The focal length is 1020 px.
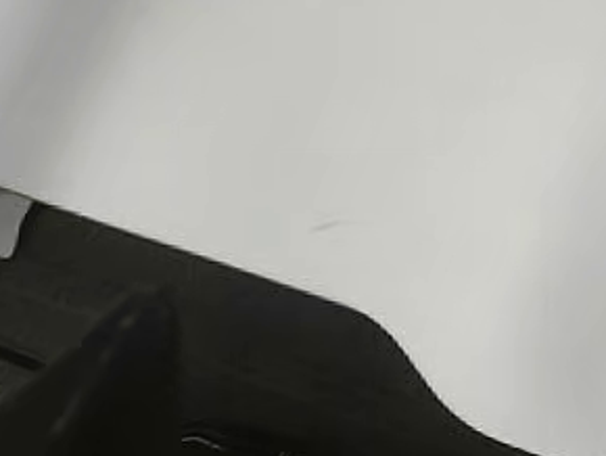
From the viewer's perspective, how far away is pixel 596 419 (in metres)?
0.338

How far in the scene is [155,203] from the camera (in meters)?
0.402

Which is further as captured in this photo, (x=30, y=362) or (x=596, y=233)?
(x=30, y=362)

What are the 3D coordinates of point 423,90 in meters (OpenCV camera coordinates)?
(0.045, -0.052, 0.383)

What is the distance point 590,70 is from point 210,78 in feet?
0.487

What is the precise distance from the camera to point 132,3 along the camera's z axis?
1.400 feet

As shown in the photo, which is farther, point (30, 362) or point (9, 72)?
point (30, 362)

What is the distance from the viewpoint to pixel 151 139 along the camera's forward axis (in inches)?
16.13

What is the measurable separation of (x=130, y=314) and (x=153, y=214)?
0.959 feet

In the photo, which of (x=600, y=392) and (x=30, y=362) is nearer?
(x=600, y=392)

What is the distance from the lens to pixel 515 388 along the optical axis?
0.348 meters

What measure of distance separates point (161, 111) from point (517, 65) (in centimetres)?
14.1

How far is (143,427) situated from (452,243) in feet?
0.874

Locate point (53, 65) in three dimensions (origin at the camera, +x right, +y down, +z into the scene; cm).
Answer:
(-10.1, -6.6, 42.9)

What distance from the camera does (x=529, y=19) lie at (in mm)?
377

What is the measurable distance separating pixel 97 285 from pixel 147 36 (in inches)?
36.25

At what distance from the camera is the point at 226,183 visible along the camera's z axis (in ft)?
1.299

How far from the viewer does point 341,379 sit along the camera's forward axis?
1.175 m

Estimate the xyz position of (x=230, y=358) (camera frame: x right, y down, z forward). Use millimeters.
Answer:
(-81, 149, 1219)

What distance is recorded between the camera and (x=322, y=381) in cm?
118.1

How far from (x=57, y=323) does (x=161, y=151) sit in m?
0.951
